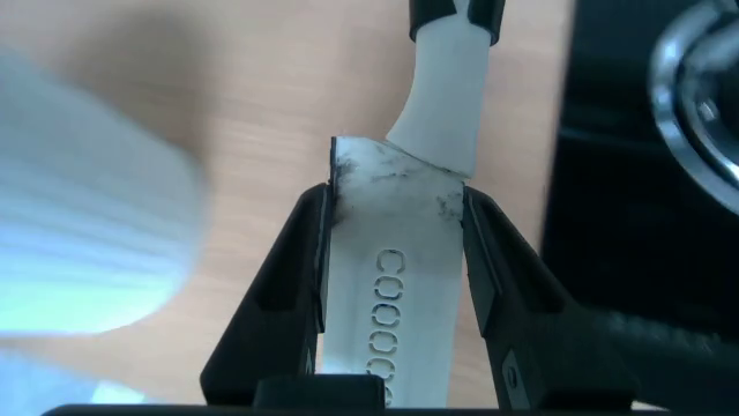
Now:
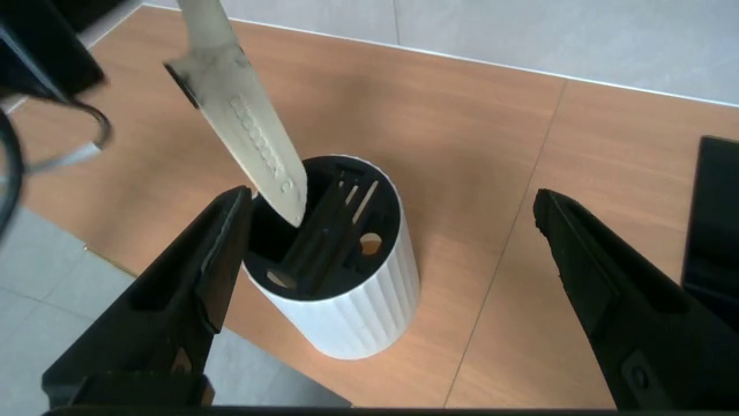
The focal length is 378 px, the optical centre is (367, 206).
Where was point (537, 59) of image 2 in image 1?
out of view
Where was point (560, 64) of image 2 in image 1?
out of view
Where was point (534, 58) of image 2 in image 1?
out of view
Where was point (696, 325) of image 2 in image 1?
on the gripper
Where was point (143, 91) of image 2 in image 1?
out of view
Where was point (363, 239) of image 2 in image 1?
out of view
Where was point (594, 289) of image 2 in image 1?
on the gripper
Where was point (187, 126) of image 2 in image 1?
out of view
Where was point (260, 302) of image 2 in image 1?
out of view
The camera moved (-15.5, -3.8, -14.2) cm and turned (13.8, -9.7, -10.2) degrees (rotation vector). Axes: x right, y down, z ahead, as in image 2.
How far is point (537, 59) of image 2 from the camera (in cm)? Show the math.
In image 1: out of view, so can't triangulate
Depth ≈ 62.8 cm
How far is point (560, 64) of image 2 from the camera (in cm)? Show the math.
In image 1: out of view, so can't triangulate
Depth ≈ 61.6 cm
